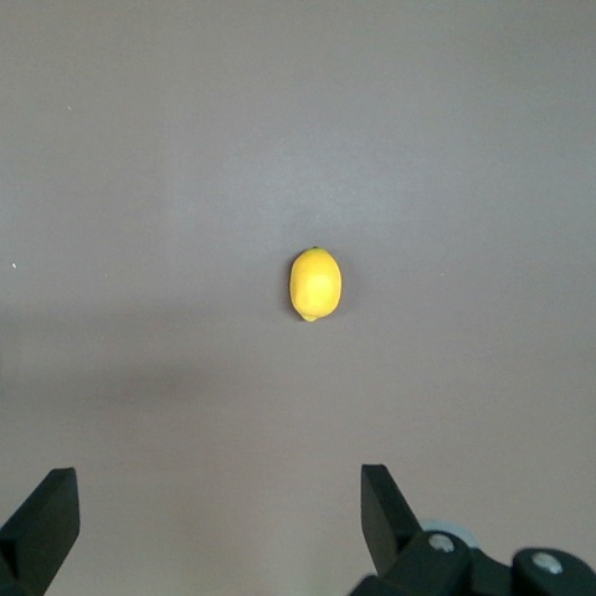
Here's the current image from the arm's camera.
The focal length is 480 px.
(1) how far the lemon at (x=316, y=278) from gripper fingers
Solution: 0.426 m.
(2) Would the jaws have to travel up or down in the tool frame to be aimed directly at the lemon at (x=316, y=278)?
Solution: Up.
